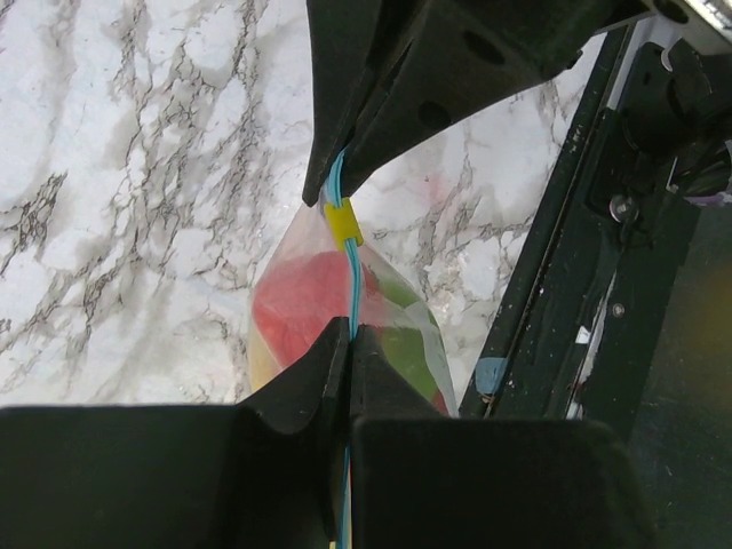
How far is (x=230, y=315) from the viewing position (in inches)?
14.24

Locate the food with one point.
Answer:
(301, 300)

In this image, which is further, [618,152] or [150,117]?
[618,152]

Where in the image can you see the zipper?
(352,278)

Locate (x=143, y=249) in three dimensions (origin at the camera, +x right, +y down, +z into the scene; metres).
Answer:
(-0.182, -0.024, 0.360)

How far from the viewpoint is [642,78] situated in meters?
0.453

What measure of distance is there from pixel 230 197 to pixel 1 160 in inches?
7.11

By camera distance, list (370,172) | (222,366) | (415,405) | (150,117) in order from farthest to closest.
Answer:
(150,117) → (222,366) → (370,172) → (415,405)

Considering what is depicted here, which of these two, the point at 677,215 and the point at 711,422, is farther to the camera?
the point at 677,215

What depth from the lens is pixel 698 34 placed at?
0.216 ft

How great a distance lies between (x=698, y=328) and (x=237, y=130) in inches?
18.23

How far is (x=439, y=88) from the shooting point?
88 millimetres

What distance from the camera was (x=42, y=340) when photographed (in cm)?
33.8

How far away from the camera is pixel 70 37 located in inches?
14.93

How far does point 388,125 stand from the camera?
0.364ft

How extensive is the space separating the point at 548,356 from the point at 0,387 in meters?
0.439

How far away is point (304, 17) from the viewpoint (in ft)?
1.359

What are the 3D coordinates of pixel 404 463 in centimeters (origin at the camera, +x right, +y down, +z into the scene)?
(0.3, 1.3, 3.2)

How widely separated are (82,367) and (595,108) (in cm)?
51.9
